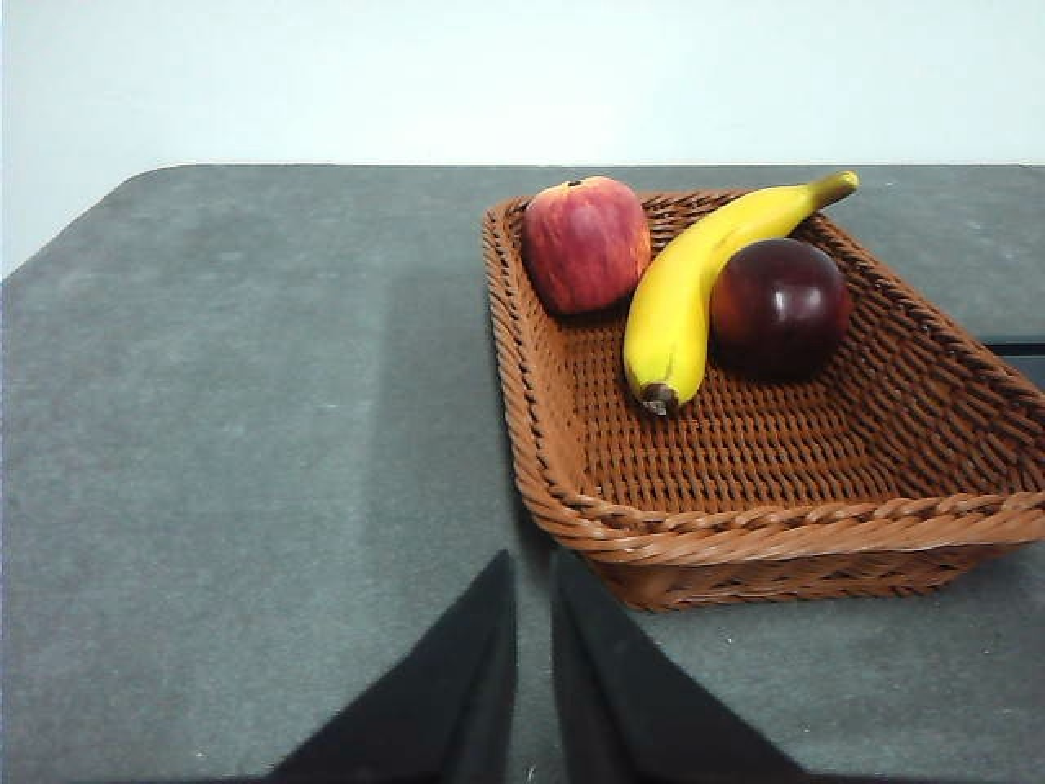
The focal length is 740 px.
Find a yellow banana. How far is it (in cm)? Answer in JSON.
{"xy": [665, 334], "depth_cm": 33.7}
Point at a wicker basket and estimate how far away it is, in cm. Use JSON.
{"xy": [879, 474], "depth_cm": 31.6}
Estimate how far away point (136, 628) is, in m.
0.251
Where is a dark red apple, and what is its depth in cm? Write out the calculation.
Position in the image: (585, 229)
Edges: (567, 181), (604, 306)
Span in the image = √((604 − 567)² + (306 − 181)²) = 130 px
True span ≈ 7.0 cm
Distance from the camera = focal length × true span / span in the image = 740 × 7.0 / 130 = 39.8 cm
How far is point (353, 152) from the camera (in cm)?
69.5
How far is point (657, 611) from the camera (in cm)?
26.0
